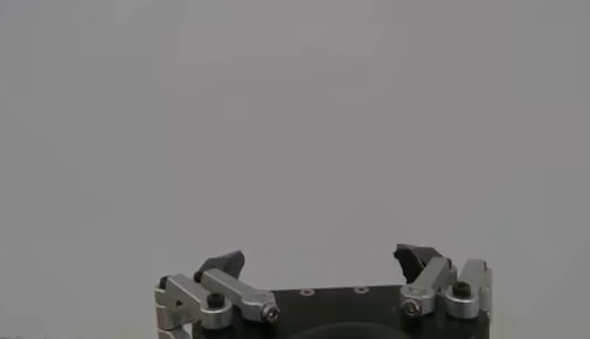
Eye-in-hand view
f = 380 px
I want to know how far the plain pale wall at (298, 90) is from the camera. Give it in inches.
approximately 14.4 inches
Is pixel (270, 181) in excess of 30 inches from the lens?
nope
Tell me how far into the scene pixel (436, 197) sits, measured from the camera. Give it in inches.
approximately 13.3 inches
How far back from the lens is pixel (28, 194) in inches?
approximately 17.3 inches
What's the distance to pixel (243, 111) from the camera position in inches?
approximately 14.9 inches
How far is pixel (436, 197) away from the plain pale wall at (298, 90) in inches?
approximately 6.5 inches
Depth-wise, which is further back, pixel (421, 44) or pixel (8, 245)?
pixel (8, 245)
